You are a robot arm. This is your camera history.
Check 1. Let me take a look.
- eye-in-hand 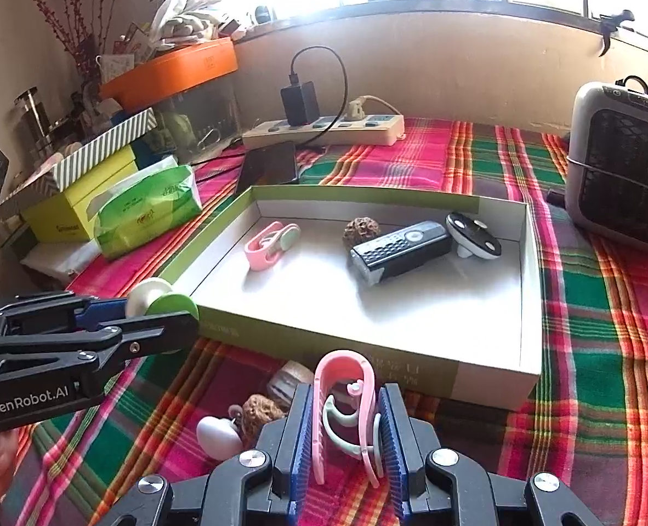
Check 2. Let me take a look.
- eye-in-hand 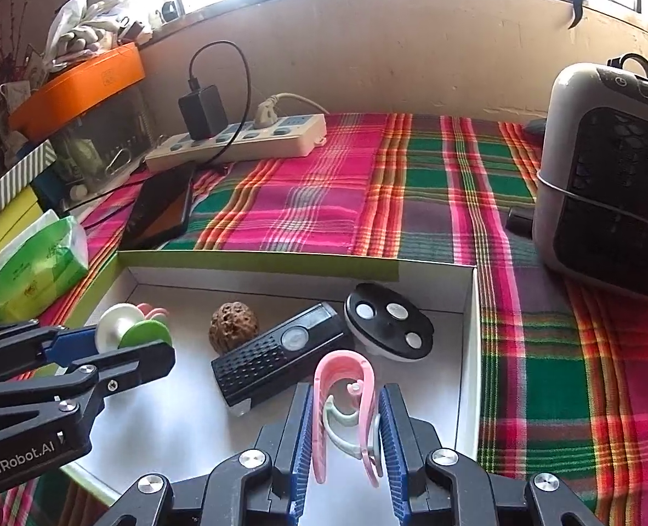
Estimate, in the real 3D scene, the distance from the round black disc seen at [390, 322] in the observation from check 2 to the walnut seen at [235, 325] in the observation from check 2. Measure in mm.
76 millimetres
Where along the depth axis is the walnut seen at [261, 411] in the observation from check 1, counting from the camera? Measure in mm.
139 millimetres
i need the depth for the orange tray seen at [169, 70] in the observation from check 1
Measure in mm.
459 millimetres
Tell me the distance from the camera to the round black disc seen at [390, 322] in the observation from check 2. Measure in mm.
150 millimetres
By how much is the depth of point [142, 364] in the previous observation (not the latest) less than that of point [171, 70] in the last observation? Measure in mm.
269 millimetres
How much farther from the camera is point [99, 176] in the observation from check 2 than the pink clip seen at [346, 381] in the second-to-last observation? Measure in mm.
344 millimetres
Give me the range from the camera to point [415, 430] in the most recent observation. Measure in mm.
83 millimetres
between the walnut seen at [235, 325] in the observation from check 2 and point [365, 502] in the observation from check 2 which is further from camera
the walnut seen at [235, 325] in the observation from check 2
